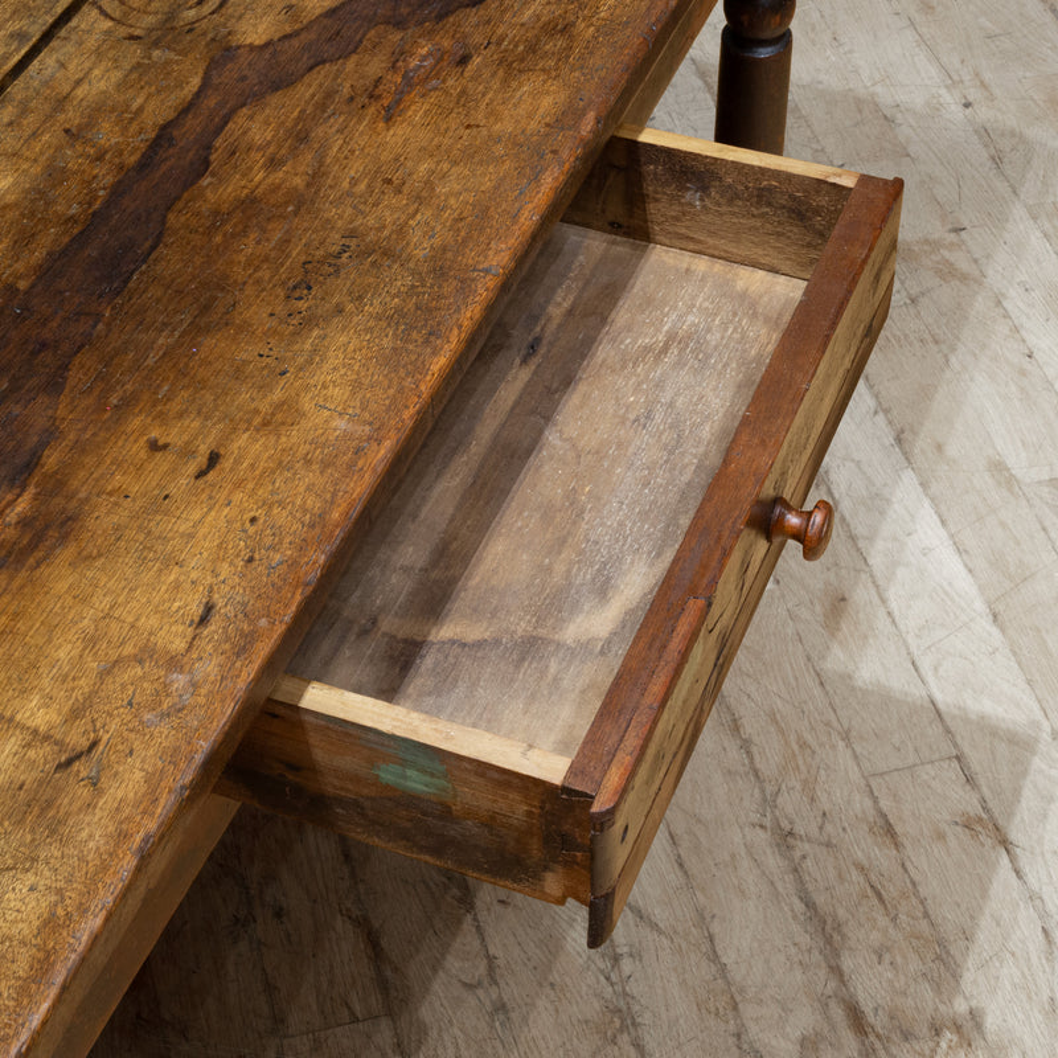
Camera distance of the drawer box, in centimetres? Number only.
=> 152
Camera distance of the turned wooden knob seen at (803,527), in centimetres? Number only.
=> 140
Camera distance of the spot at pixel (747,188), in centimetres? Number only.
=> 158
